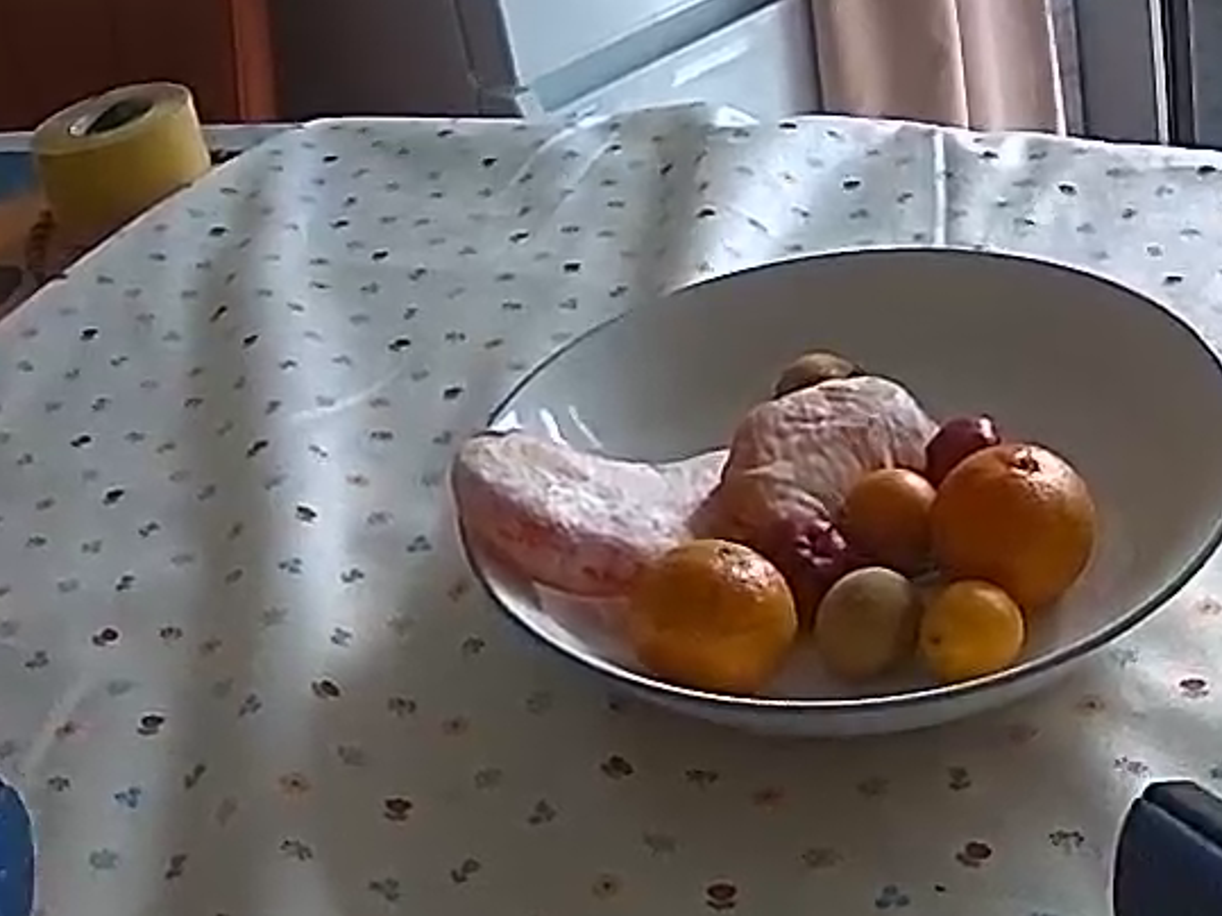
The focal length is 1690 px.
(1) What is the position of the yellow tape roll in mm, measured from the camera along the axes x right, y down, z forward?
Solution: (-201, -105, 740)
